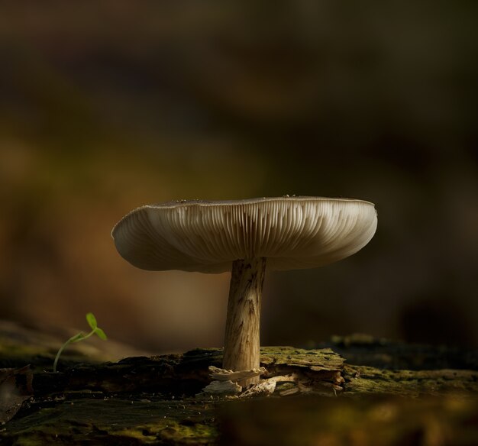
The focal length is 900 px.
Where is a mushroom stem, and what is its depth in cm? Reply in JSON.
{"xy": [243, 317], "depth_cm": 29.2}
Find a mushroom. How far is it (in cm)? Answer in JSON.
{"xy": [244, 248], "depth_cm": 28.5}
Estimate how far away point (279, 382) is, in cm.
28.7
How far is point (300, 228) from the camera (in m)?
0.27
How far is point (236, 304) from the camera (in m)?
0.29
